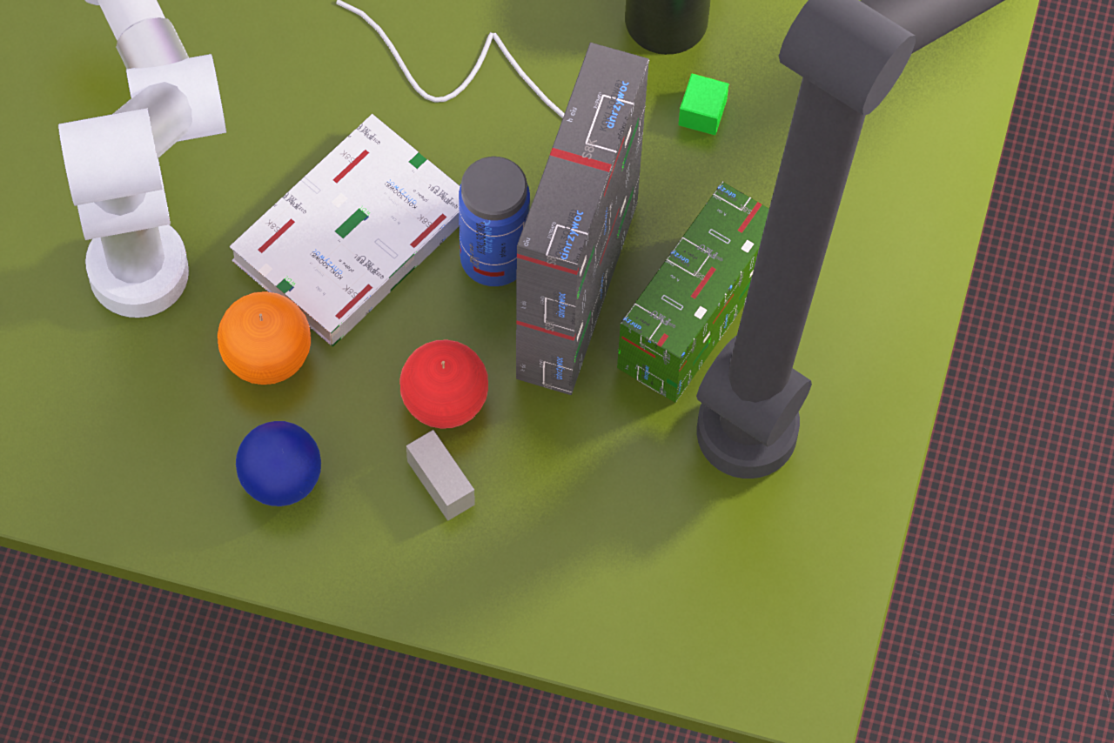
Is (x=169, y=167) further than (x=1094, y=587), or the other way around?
(x=1094, y=587)

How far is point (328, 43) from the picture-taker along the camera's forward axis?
3.059 meters

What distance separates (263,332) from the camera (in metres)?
2.851

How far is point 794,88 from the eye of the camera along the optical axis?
3046 millimetres

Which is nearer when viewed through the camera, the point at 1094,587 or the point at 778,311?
the point at 778,311

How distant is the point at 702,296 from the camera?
112.14 inches

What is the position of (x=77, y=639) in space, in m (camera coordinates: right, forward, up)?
(-0.527, 3.579, -0.295)

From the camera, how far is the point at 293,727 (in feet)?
11.615

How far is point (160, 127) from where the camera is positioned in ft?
8.966

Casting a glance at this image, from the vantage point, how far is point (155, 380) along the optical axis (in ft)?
9.556

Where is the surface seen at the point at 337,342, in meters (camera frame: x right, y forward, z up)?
(-0.198, 2.930, 0.026)

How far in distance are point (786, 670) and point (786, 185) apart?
1.651 ft

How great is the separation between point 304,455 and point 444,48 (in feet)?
1.520

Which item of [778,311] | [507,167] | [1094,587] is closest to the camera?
[778,311]

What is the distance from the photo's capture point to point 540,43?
10.048 ft

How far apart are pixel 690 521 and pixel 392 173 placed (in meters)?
0.425

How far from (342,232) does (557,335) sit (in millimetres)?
256
